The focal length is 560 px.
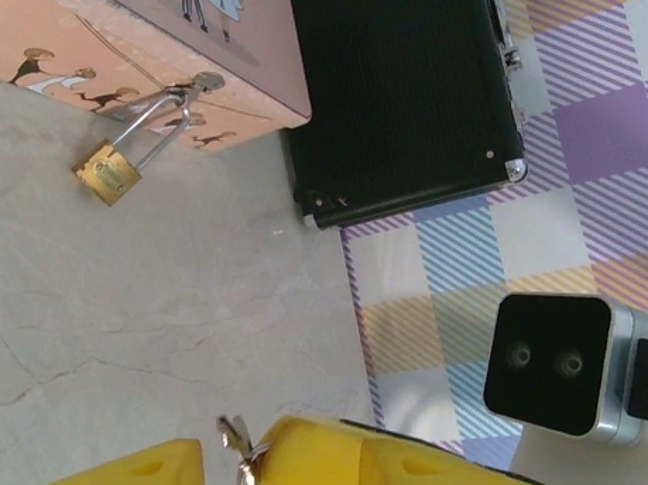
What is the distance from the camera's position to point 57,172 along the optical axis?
0.286 m

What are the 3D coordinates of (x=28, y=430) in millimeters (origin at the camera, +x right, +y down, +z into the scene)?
(-134, 86, 237)

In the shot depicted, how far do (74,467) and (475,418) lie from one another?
0.511m

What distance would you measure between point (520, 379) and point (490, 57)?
37.1 cm

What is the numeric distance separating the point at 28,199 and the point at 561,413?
24.9 centimetres

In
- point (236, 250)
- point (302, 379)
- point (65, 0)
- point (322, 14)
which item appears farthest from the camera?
point (322, 14)

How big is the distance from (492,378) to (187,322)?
226 mm

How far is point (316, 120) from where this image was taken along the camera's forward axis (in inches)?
21.28

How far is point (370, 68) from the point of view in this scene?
0.518m

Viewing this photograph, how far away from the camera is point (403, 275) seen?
697 mm

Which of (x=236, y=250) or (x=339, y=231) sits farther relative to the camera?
(x=339, y=231)

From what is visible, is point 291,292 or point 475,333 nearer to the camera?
point 291,292

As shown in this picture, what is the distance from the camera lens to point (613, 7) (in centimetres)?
61.8

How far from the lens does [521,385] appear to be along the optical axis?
178mm

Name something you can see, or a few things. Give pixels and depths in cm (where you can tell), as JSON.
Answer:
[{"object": "tiny thin silvery metal key", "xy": [242, 453]}, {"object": "small brass-gold padlock", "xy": [109, 174], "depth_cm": 29.8}, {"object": "pink illustrated tin", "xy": [117, 6], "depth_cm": 23.1}, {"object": "black hard case", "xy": [400, 61], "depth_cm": 50.8}]

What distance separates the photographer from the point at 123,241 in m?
0.322

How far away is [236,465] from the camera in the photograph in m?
0.373

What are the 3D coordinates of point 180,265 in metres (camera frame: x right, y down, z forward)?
(-0.097, 0.016, 0.367)
